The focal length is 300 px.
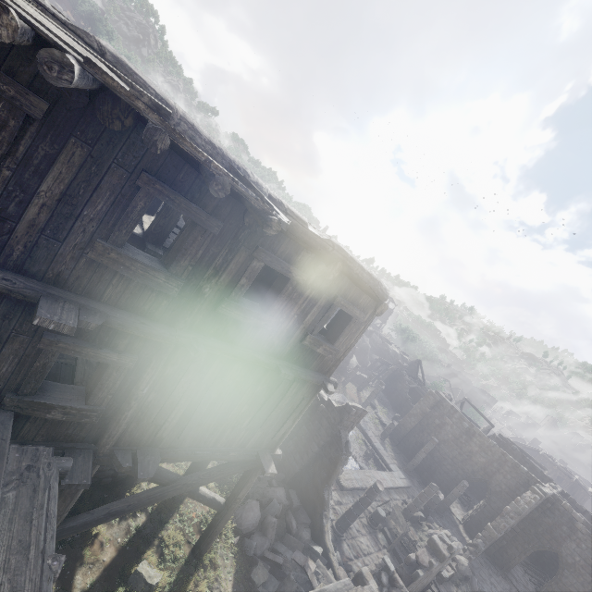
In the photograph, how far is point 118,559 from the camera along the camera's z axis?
25.6 feet

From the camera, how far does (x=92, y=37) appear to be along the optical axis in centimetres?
321

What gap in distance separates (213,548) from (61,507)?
6.01 metres

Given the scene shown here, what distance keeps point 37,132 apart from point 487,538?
28.3m

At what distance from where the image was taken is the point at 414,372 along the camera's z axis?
54.5 m

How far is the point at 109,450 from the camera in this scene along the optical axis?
5.68 meters

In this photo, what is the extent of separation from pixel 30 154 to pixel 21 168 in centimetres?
19

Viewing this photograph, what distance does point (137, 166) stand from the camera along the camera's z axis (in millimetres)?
3941

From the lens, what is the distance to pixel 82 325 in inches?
161

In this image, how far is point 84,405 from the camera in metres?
5.04

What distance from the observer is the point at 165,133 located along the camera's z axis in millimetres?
2820

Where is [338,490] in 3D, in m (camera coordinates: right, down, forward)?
(2.51, 11.64, 17.69)

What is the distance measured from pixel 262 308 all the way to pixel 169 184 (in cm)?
293

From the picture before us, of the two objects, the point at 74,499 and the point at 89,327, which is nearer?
the point at 89,327

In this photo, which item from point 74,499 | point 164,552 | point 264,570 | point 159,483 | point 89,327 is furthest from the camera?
point 264,570

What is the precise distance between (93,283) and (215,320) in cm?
204

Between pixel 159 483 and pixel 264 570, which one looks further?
pixel 264 570

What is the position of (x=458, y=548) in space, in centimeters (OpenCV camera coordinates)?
(695, 1080, 1268)

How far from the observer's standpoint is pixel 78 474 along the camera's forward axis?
5.04m

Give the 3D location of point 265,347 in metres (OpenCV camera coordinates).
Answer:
(-0.69, 1.14, 6.55)

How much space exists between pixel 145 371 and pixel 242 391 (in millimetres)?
2259

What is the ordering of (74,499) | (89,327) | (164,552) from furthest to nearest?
(164,552)
(74,499)
(89,327)

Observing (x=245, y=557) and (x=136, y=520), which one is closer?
(x=136, y=520)
